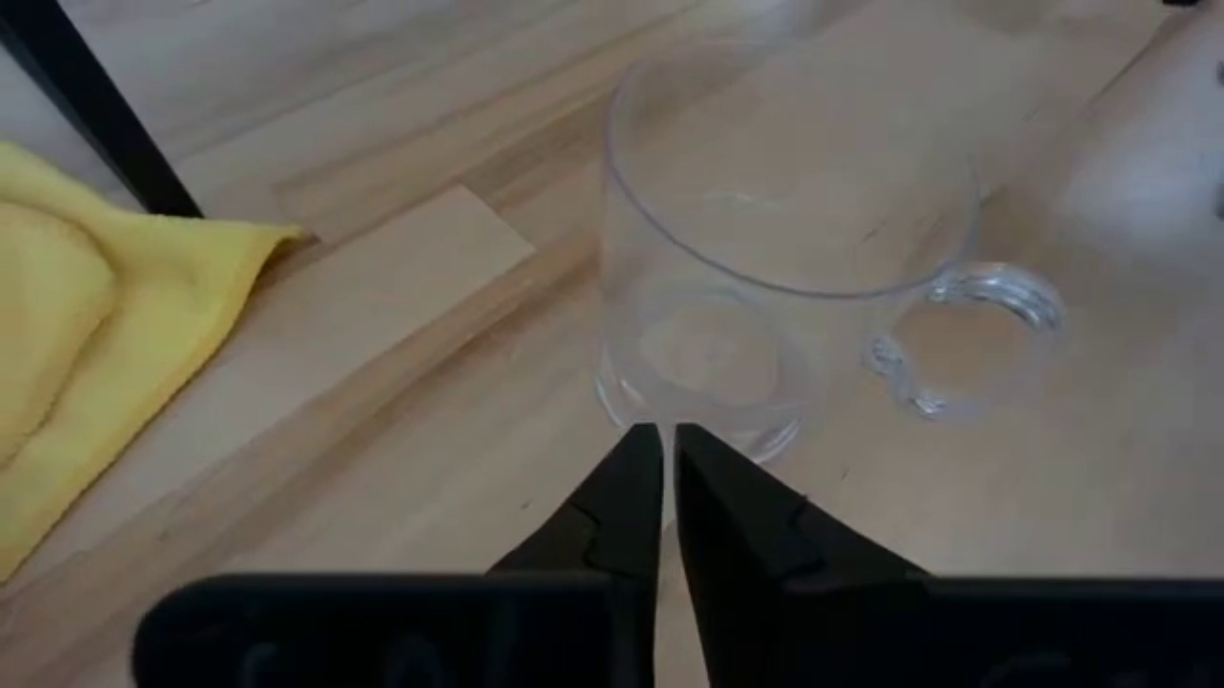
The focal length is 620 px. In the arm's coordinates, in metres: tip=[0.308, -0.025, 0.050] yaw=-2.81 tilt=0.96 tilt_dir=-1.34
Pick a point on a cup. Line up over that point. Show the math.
Cup: pixel (785, 287)
Spot straight below the gripper: (623, 556)
Error right in the picture: about 0.050 m
Error up in the picture: about 0.081 m
Picture right, in the arm's axes = (cos(yaw), sin(yaw)) = (cos(-2.81), sin(-2.81)) = (-0.946, -0.326)
Picture up, in the arm's axes = (-sin(yaw), cos(yaw)) = (0.326, -0.946)
Move = error right * picture right + error up * picture up = 0.050 * (-0.946, -0.326) + 0.081 * (0.326, -0.946) = (-0.021, -0.093) m
Goal = tip + move = (0.308, -0.025) + (-0.021, -0.093) = (0.287, -0.118) m
Distance to move = sqrt((-0.021)^2 + (-0.093)^2) = 0.095 m
Already lined up (within 0.02 m)? 0.095 >= 0.02, so no
